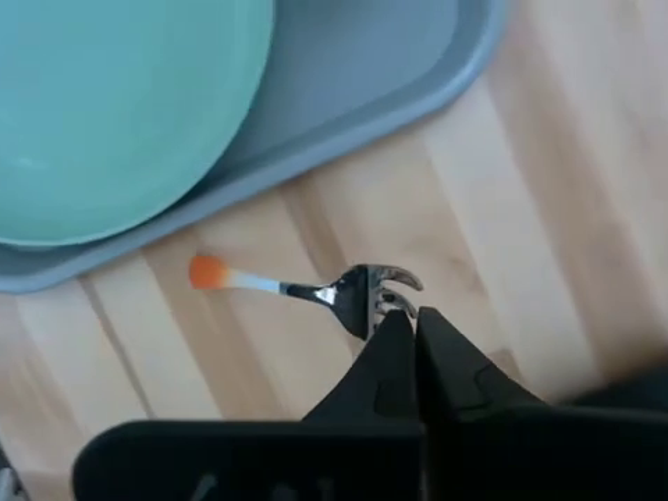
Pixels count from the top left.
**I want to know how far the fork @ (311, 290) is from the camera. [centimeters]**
about 27.3 centimeters

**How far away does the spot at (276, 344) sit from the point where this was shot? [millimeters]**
about 286 millimeters

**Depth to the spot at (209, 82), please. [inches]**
about 10.2 inches

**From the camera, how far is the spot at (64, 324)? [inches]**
about 11.8 inches

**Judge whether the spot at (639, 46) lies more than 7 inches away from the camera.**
yes

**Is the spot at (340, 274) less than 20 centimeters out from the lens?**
no

